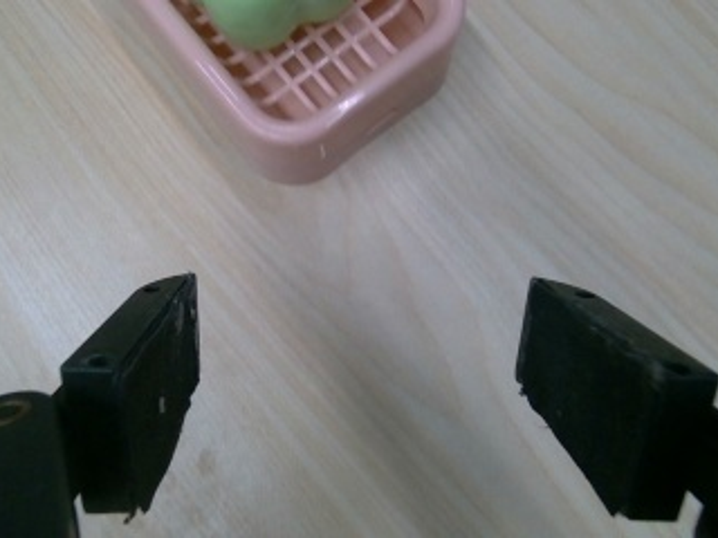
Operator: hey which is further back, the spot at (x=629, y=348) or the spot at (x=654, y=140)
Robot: The spot at (x=654, y=140).
